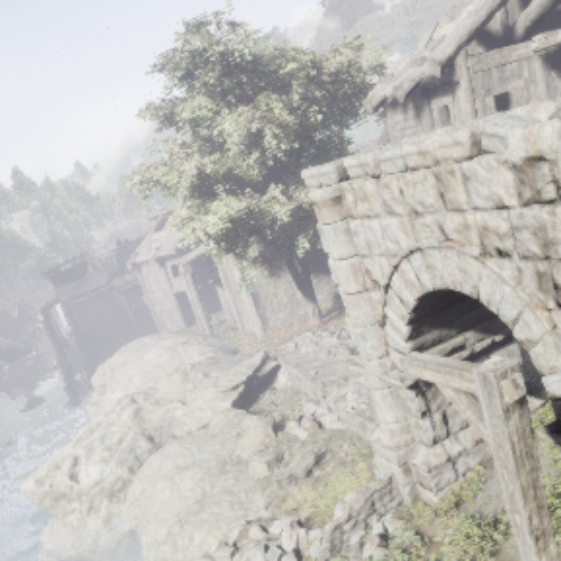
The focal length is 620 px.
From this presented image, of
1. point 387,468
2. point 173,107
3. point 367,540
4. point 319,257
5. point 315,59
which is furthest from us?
point 319,257

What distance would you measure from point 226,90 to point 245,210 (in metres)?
4.81

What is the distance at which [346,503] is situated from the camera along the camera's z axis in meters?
12.3

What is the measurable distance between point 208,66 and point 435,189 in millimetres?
18863

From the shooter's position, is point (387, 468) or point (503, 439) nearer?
point (503, 439)

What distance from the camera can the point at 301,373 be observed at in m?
21.0

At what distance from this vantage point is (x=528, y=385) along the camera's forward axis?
1246 cm

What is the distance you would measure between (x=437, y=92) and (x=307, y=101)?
24.0ft

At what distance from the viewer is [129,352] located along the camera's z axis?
37412 millimetres

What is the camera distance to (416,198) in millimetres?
8843

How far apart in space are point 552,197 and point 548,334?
1.66 metres

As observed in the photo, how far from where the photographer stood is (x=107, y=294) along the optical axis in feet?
211

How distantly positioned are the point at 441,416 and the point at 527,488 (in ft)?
20.5

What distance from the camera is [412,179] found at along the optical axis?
878cm

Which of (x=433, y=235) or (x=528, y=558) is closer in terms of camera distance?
(x=528, y=558)

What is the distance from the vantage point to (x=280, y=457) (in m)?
16.5

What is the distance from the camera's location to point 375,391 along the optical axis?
11557 millimetres

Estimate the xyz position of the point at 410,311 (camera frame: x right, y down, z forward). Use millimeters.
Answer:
(2125, 523, 9928)

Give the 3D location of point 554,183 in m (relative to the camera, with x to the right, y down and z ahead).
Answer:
(2.86, -1.00, 6.39)

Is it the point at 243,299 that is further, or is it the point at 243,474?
the point at 243,299

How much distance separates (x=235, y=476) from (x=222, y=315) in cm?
3022

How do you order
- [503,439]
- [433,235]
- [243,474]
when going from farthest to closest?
[243,474]
[433,235]
[503,439]

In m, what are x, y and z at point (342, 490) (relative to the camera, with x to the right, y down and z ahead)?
(1.37, 4.65, 13.15)
